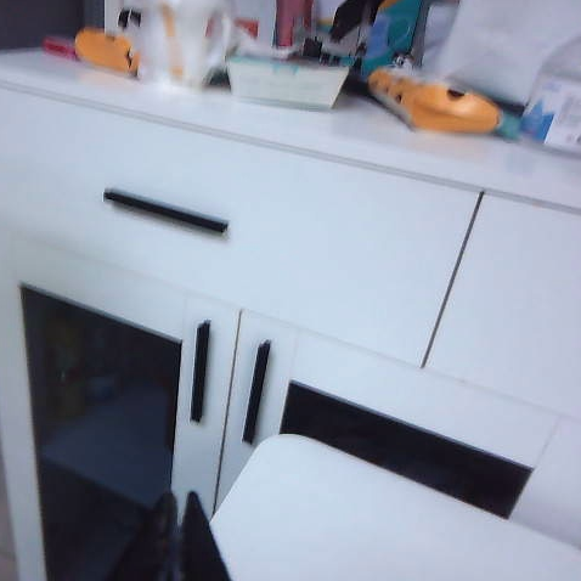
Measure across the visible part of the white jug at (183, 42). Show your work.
Physical span ≈ 11.0 cm
Edge pixels: (133, 42), (231, 42)
Span in pixels = 231 − 133 = 98 px
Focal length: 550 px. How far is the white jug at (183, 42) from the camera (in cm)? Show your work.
Distance = focal length × physical span / span in pixels = 550 × 11.0 / 98 = 61.7 cm
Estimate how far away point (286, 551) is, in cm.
48.3
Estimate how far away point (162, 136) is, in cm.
57.0
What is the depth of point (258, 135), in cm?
52.7
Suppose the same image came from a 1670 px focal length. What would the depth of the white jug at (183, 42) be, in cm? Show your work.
Distance = focal length × physical span / span in pixels = 1670 × 11.0 / 98 = 187.4 cm
